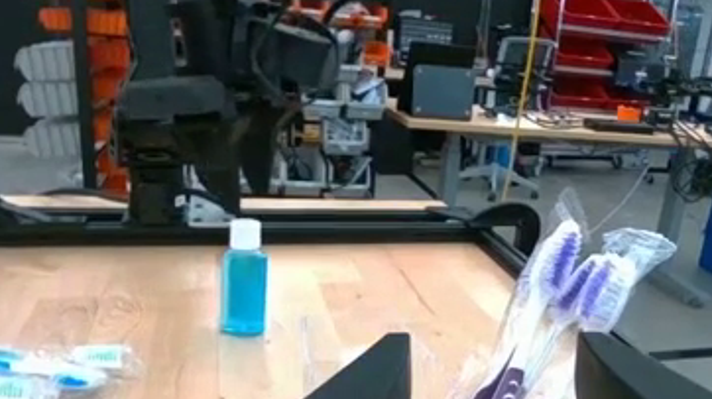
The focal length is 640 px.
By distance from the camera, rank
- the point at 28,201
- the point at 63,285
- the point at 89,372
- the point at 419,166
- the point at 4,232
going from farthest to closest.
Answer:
the point at 419,166 > the point at 28,201 > the point at 4,232 > the point at 63,285 > the point at 89,372

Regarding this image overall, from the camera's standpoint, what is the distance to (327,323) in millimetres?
538

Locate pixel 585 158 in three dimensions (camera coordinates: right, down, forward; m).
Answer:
(1.753, -0.316, 4.720)

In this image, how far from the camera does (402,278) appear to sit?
0.64m

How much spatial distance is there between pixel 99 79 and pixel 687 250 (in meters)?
2.96

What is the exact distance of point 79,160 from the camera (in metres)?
2.56

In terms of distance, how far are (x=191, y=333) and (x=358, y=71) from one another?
72.86 inches

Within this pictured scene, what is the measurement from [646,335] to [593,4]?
7.782 ft

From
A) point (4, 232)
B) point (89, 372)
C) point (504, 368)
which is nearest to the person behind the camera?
point (504, 368)

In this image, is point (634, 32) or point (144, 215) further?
point (634, 32)

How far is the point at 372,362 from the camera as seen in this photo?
0.09 metres

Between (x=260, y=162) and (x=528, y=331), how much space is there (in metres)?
0.34

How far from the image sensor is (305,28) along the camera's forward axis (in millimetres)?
473

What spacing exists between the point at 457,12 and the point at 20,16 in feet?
8.90

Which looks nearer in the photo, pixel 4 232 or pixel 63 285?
pixel 63 285

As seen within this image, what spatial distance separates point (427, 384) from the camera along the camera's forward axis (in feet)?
1.48

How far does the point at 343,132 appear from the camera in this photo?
232.8 cm

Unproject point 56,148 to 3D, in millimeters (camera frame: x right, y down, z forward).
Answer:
(-1134, -188, 2589)

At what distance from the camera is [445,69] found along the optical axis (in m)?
2.31

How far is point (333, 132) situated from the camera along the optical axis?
232.4 centimetres

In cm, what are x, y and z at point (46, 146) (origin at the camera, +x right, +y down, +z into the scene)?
(-117.3, -19.5, 259.6)

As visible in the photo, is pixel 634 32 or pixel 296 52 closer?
pixel 296 52

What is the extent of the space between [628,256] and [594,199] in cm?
389.9
